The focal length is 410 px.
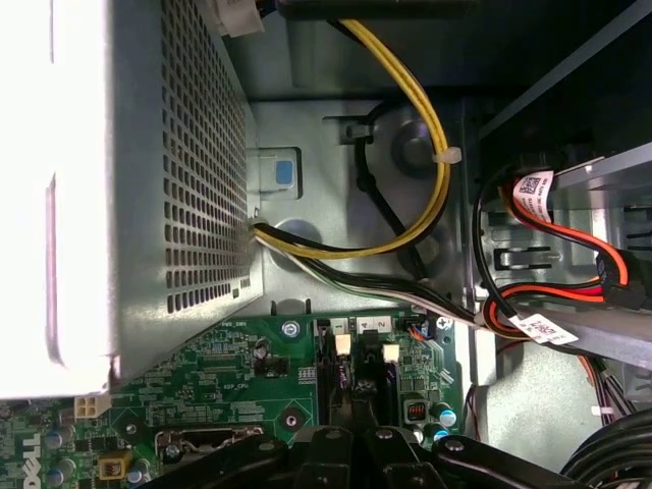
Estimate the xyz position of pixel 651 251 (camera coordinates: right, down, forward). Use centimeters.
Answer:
(16.5, 0.0, 20.1)

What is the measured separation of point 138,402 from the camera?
0.618ft

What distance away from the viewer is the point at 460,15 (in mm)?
60

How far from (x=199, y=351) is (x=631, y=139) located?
18.2 centimetres

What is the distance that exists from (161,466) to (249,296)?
0.323 ft

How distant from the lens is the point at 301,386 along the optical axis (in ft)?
0.627

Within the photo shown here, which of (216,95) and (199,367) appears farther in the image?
(199,367)

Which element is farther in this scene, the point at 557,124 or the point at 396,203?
the point at 396,203

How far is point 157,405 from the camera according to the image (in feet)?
0.619

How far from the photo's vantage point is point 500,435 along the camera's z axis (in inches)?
8.14

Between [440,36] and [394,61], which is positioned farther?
[440,36]

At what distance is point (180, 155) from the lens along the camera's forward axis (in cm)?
8.1

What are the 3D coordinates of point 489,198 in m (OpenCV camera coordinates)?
(0.077, -0.024, 0.189)

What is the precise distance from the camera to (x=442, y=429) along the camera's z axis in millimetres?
187

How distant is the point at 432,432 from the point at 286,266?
104 millimetres

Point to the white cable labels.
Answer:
[537, 187]

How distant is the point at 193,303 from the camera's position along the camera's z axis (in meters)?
0.085

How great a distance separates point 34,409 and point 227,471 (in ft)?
0.507
